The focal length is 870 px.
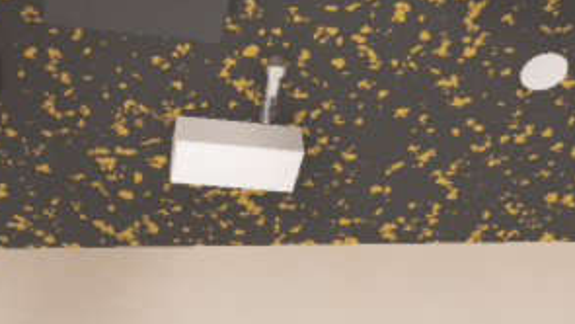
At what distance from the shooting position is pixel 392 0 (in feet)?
1.217

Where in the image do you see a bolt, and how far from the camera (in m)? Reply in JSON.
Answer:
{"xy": [271, 86], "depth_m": 0.389}

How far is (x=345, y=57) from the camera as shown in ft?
1.282

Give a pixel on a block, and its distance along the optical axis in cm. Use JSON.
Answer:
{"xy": [236, 153], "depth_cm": 40.2}

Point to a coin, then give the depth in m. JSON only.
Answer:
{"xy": [544, 71], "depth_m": 0.403}

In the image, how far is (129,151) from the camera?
1.383 ft

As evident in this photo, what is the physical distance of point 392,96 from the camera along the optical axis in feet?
1.344

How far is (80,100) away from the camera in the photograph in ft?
1.299
